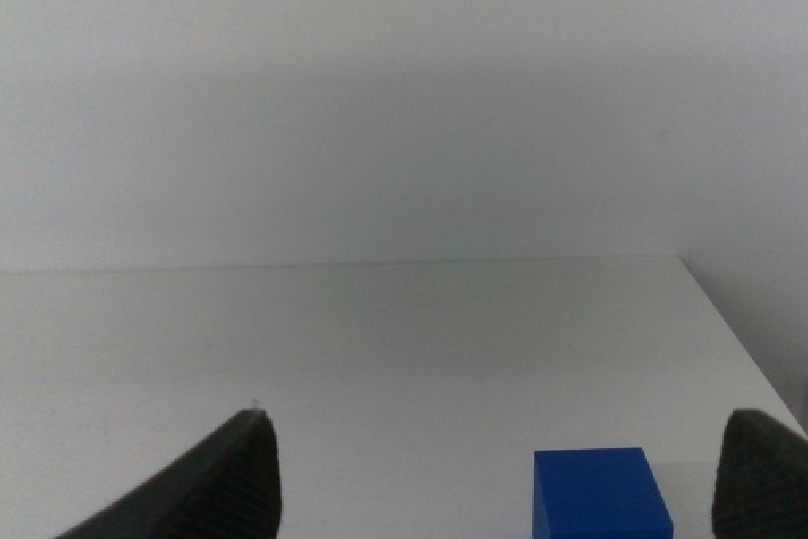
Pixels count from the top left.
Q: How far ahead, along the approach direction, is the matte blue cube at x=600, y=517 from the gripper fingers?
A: 14.9 centimetres.
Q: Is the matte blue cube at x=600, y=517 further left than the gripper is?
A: No.
